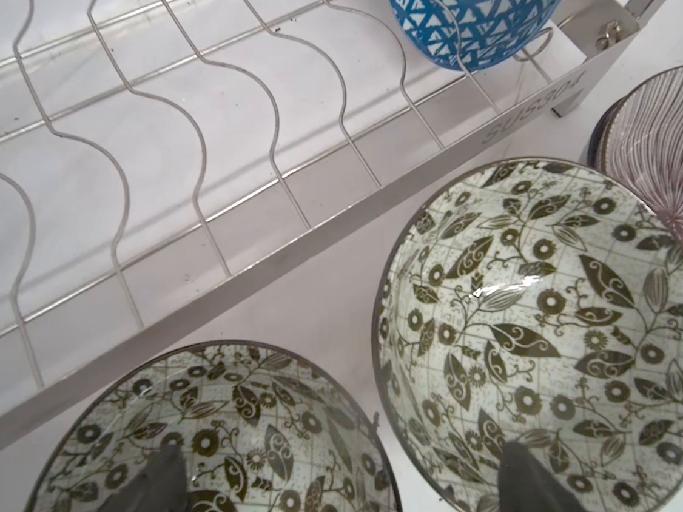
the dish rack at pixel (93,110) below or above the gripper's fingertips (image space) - above
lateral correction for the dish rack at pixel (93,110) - left 13.9 centimeters
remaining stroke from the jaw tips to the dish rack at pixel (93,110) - 17.7 centimeters
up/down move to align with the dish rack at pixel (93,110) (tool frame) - up 4.3 centimeters
